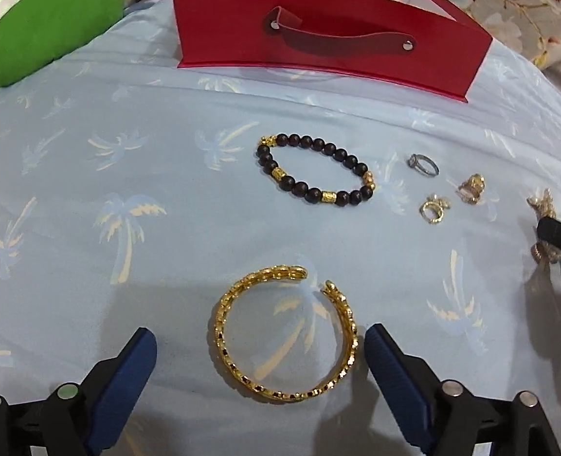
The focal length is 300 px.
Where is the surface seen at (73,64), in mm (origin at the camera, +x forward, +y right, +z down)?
(286, -269, -226)

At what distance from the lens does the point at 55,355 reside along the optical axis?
0.326 ft

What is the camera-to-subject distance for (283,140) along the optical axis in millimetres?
188

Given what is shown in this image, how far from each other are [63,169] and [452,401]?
244 mm

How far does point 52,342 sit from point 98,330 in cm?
2.7

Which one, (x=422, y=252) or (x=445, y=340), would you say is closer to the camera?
(x=445, y=340)

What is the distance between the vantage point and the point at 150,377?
0.102 meters

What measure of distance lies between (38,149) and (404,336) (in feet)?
0.941

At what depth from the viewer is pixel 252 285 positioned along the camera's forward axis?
13.0 centimetres

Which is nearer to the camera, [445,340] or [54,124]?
[445,340]

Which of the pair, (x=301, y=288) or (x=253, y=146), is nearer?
(x=301, y=288)

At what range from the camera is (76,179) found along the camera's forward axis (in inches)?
6.40

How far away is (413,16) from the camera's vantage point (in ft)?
0.683

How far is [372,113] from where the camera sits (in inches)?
8.87

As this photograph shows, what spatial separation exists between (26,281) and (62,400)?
0.339ft

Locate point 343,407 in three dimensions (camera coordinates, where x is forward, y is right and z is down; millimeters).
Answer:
(102, 26, 71)

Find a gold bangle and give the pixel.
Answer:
(287, 334)

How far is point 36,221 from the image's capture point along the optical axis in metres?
0.141
